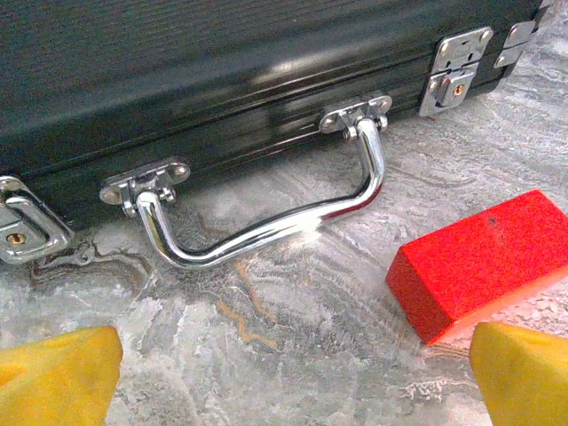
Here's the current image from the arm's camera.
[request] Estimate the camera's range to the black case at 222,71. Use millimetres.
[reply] 120 mm
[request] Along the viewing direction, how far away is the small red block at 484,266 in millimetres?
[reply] 112 mm
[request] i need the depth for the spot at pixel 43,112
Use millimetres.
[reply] 110 mm
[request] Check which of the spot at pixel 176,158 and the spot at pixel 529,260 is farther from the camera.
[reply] the spot at pixel 176,158
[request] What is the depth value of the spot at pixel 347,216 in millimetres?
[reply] 157 mm
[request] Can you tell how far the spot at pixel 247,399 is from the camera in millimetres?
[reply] 121 mm
